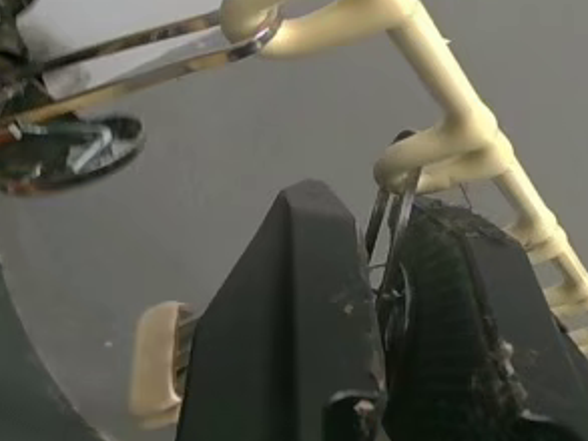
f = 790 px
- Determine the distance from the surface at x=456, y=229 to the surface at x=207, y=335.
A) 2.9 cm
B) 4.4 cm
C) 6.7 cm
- A)
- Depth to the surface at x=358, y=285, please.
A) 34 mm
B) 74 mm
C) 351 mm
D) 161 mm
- B)
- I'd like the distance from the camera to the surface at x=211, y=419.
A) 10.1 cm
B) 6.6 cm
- B)
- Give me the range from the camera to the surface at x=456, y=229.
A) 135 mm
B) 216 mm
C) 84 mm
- C)
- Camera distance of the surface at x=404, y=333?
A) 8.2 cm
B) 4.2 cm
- A)
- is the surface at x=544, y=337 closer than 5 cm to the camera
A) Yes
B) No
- B)
